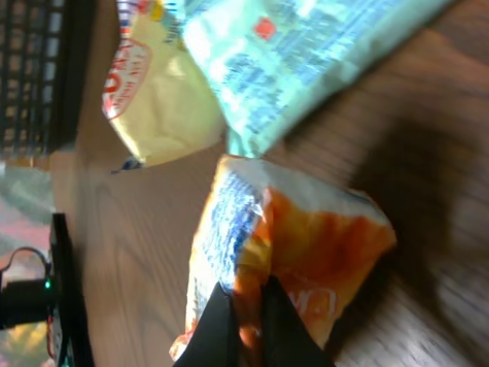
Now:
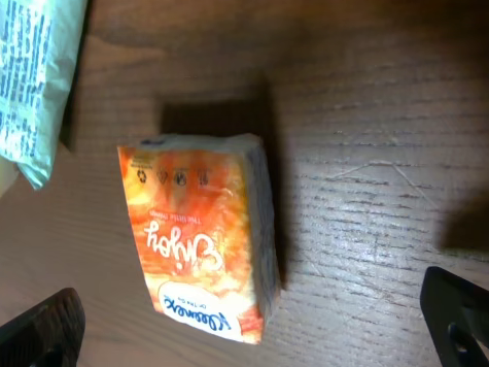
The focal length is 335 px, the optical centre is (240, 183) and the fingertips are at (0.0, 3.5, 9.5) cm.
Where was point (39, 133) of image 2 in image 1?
[283, 114]
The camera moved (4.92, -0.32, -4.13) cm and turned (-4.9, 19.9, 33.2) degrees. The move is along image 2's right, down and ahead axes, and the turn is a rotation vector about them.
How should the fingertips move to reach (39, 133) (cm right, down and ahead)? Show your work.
In image 1: (283, 114)
Lens distortion: small
Corrected for the turn = (283, 114) rotated by (4.9, -19.9, -33.2) degrees = (115, 103)
Disparity in x = 115 − 39 = 76 px
Pixels from centre = 115 − 240 = -125 px
Depth = (focal length × move right − pixels from centre × move ahead) / disparity = (335 × 4.92 − (-125) × (-4.13)) / 76 = (1648.2 − 516.25) / 76 = 1131.95 / 76 = 14.9 cm
Right of the camera = (x − centre x) × depth / focal length = (39 − 240) × 14.9 / 335 = -8.9 cm
Down from the camera = (y − centre y) × depth / focal length = (133 − 183) × 14.9 / 335 = -2.2 cm
From the fingertips = (right, down, depth) − fingertips = (-8.9, -2.2, 14.9) − (0.0, 3.5, 9.5) = (-8.9, -5.7, 5.4) cm
Between the fingers? no
